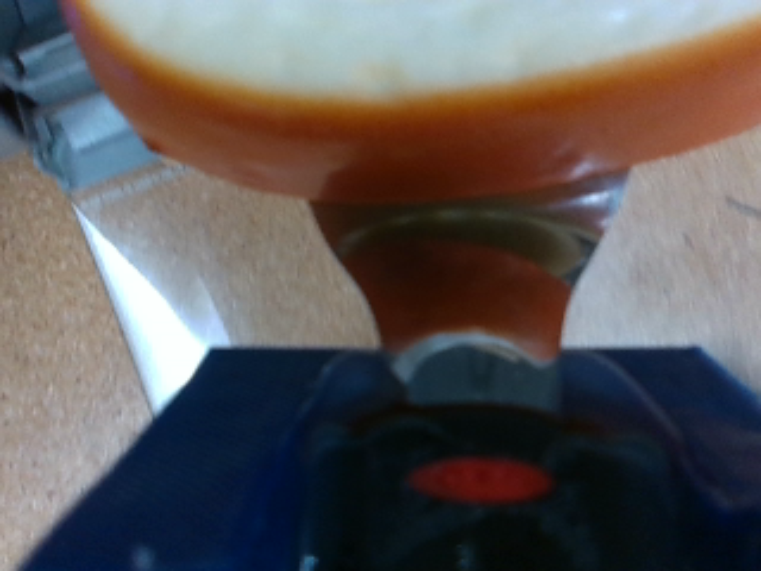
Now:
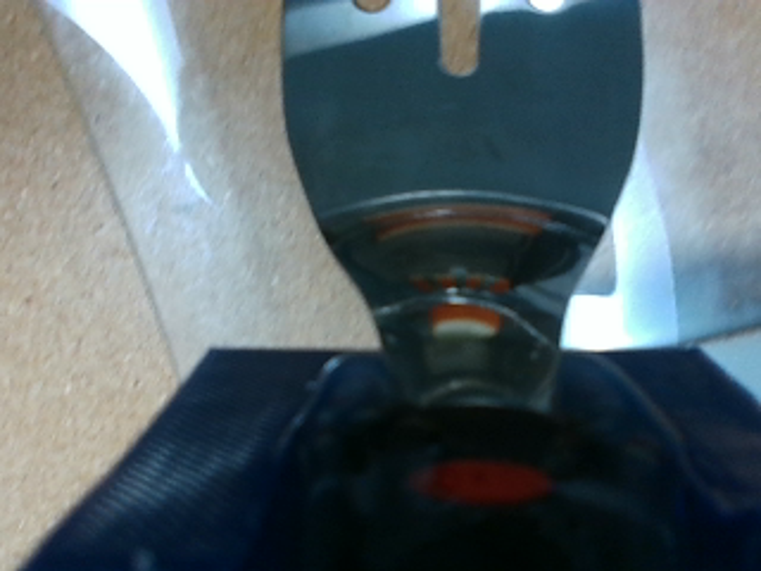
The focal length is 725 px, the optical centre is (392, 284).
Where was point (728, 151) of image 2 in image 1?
[664, 273]
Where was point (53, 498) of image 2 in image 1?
out of view
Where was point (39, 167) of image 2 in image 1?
[64, 358]
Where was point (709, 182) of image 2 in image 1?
[654, 301]
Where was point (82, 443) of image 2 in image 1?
out of view
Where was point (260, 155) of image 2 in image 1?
[259, 324]
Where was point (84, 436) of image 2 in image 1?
out of view
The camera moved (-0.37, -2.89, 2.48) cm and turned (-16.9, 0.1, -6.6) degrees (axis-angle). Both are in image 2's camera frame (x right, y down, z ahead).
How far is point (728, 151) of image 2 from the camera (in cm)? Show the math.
Same point in image 1: (664, 273)
Lens distortion: small
Without the rotation = (664, 273) rotated by (16.9, -0.1, 6.6) degrees = (686, 86)
Parallax in y = 86 - 151 = -65 px
Pixels from centre = 86 - 284 = -198 px
Depth = (focal length · move down - pixels from centre · move ahead) / parallax = (725 · (-2.89) - (-198) · 2.48) / (-65) = (-2095.25 - (-491.04)) / (-65) = -1604.21 / (-65) = 24.7 cm
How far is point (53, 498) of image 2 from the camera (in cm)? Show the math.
Same point in image 1: out of view, so can't triangulate
Depth by eye ≈ 27.3 cm
